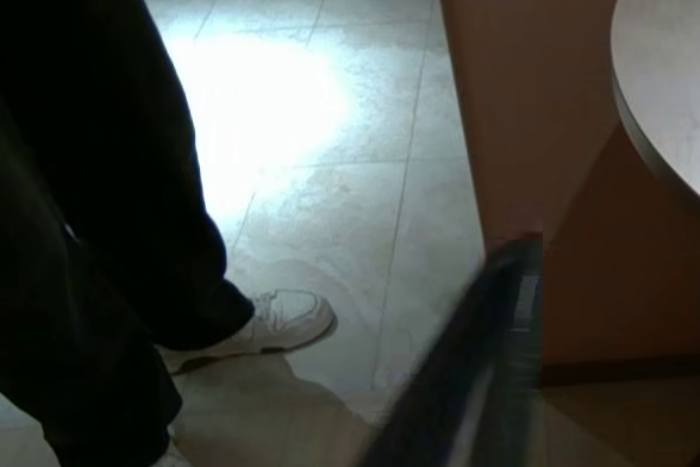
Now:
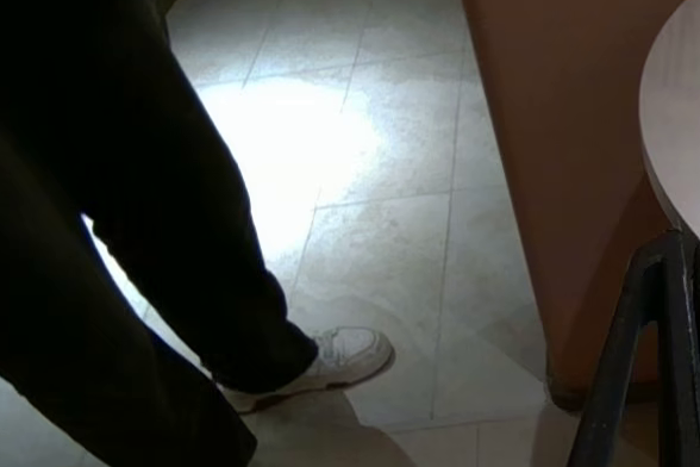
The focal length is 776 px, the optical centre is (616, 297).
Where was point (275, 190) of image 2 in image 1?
[223, 148]
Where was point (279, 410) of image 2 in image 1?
[208, 372]
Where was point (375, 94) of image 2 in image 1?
[334, 58]
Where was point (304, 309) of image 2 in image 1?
[243, 270]
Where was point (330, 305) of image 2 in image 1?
[271, 268]
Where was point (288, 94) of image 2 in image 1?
[242, 51]
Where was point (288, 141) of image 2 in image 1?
[238, 98]
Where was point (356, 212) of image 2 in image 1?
[305, 175]
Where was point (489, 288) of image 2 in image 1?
[441, 260]
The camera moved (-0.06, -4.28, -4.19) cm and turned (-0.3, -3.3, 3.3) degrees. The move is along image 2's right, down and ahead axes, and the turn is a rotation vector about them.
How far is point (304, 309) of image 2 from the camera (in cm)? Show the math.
In image 1: (243, 270)
Lens distortion: small
Without the rotation = (243, 270) rotated by (0.3, 3.3, -3.3) degrees = (296, 286)
Parallax in y = 286 - 309 = -23 px
Pixels from centre = 286 - 297 = -11 px
Depth = (focal length · move down - pixels from centre · move ahead) / parallax = (776 · (-4.28) - (-11) · (-4.19)) / (-23) = (-3321.28 - 46.09) / (-23) = -3367.37 / (-23) = 146.4 cm
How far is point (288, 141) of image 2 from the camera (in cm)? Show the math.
In image 1: (238, 98)
Lens distortion: small
Without the rotation = (238, 98) rotated by (0.3, 3.3, -3.3) degrees = (281, 119)
Parallax in y = 119 - 141 = -22 px
Pixels from centre = 119 - 297 = -178 px
Depth = (focal length · move down - pixels from centre · move ahead) / parallax = (776 · (-4.28) - (-178) · (-4.19)) / (-22) = (-3321.28 - 745.82) / (-22) = -4067.1 / (-22) = 184.9 cm
